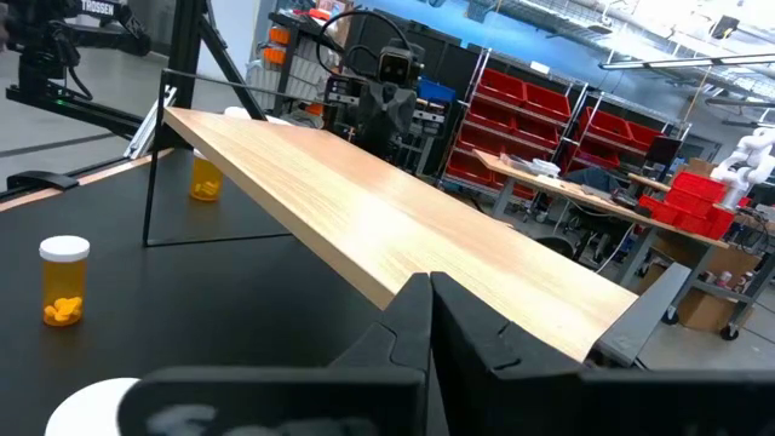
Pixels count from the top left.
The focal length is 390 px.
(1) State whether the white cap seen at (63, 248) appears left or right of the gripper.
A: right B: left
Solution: B
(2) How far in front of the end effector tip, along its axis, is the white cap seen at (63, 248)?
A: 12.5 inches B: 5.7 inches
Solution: B
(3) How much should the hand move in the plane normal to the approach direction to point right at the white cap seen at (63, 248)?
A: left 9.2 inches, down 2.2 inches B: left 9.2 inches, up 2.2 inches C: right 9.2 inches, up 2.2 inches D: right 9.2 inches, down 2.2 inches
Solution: A
